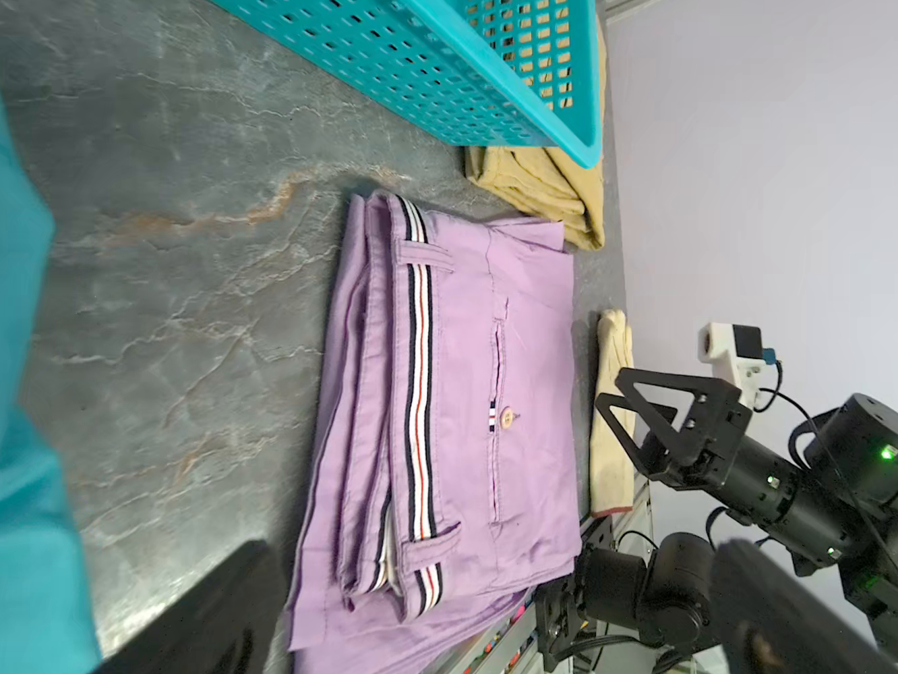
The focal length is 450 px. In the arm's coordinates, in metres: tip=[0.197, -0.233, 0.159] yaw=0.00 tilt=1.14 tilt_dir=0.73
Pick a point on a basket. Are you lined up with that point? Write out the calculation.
Basket: pixel (439, 3)
Where the gripper would land if lowered vertically: (155, 491)
Error right in the picture ≈ 0.029 m
Error up in the picture ≈ 0.168 m
Picture right, in the arm's axes = (cos(yaw), sin(yaw)) = (cos(0.00), sin(0.00)) = (1.000, 0.000)
Picture up, in the arm's axes = (-sin(yaw), cos(yaw)) = (0.000, 1.000)
Move = error right * picture right + error up * picture up = 0.029 * (1.000, 0.000) + 0.168 * (0.000, 1.000) = (0.029, 0.168) m
Goal = tip + move = (0.197, -0.233) + (0.029, 0.168) = (0.226, -0.065) m
Distance to move = sqrt(0.029^2 + 0.168^2) = 0.170 m
Lined up (within 0.02 m)? 0.170 >= 0.02, so no
